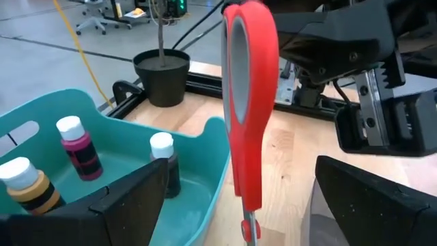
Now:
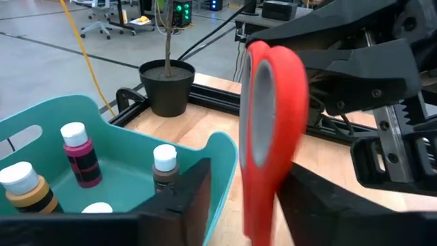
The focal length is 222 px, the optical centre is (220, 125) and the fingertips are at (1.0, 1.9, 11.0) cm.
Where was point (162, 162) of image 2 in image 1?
[159, 150]
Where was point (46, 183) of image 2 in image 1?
[46, 178]
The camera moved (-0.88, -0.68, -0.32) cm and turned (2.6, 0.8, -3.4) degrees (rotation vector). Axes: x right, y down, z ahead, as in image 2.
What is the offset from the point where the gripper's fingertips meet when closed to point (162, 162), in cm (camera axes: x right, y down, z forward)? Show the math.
Same point in image 1: (159, 150)
Lens distortion: small
With the camera's turn undone = (159, 150) rotated by (-2.6, -0.8, 3.4) degrees = (154, 157)
Shift in x = 154 - 162 = -8 px, too small to triangulate
Depth ≈ 26.4 cm
Right of the camera = (x - centre x) × depth / focal length = (162 - 220) × 26.4 / 222 = -6.9 cm
Down from the camera = (y - centre y) × depth / focal length = (162 - 125) × 26.4 / 222 = 4.4 cm
From the fingertips = (right, down, depth) - fingertips = (-6.9, 4.4, 26.4) - (1.0, 1.9, 11.0) = (-7.9, 2.5, 15.4) cm
If I closed now, would that point be between the fingertips? no
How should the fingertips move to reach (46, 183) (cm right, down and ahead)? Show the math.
Same point in image 1: (46, 178)
Lens distortion: small
With the camera's turn undone = (46, 178) rotated by (-2.6, -0.8, 3.4) degrees = (36, 179)
Shift in x = 36 - 46 = -10 px
Pixels from centre = 36 - 220 = -184 px
Depth = (focal length × move right - pixels from centre × move ahead) / shift = (222 × (-0.88) - (-184) × (-0.32)) / (-10) = (-195.36 - 58.88) / (-10) = -254.24 / (-10) = 25.4 cm
Right of the camera ≈ -20.2 cm
Down from the camera ≈ 6.8 cm
From the fingertips = (right, down, depth) - fingertips = (-20.2, 6.8, 25.4) - (1.0, 1.9, 11.0) = (-21.2, 4.9, 14.4) cm
If I closed now, would that point be between the fingertips? no
